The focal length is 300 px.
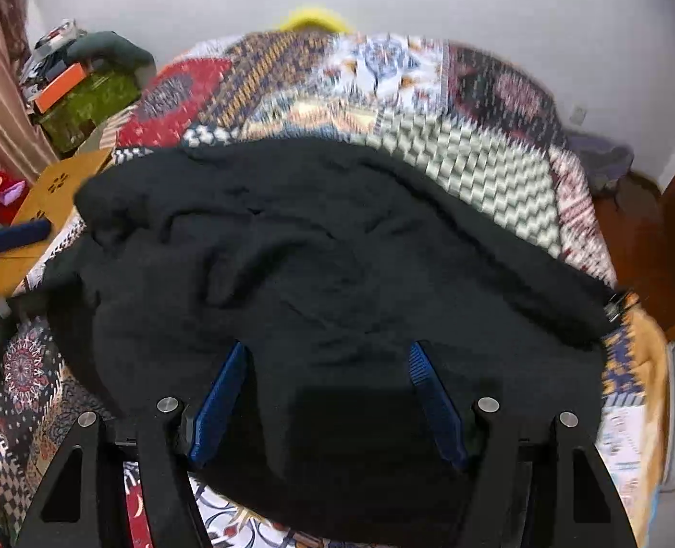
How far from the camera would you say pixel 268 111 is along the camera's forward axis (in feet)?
1.168

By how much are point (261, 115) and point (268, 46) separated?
21.2cm

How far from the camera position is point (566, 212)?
0.941 ft

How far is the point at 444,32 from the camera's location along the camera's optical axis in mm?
816

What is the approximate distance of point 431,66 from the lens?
0.367 m

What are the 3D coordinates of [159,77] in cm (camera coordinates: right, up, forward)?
(-32.8, 36.9, 38.5)

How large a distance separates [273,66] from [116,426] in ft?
1.725

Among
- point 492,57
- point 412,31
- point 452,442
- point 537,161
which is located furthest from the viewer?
point 412,31

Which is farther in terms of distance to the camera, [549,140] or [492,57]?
[492,57]

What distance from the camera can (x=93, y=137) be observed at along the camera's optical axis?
2.261 feet

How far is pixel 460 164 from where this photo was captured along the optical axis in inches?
12.41

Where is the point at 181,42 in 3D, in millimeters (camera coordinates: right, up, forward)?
(-725, 1108, 932)

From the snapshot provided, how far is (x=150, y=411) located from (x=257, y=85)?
18.71 inches

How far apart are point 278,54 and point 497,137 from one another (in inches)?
15.43

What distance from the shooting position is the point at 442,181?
296mm

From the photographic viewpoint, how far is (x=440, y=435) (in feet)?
0.244

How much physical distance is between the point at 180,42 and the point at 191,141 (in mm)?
1218

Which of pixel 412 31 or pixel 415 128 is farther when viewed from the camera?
pixel 412 31

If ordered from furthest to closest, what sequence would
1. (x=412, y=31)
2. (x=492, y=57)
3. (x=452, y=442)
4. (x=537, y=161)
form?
1. (x=412, y=31)
2. (x=492, y=57)
3. (x=537, y=161)
4. (x=452, y=442)

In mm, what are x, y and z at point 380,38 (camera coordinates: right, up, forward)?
(79, 399, 381)

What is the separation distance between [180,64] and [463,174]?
52.1 cm

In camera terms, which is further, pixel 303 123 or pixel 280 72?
pixel 280 72

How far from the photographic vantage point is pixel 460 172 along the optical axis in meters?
0.309
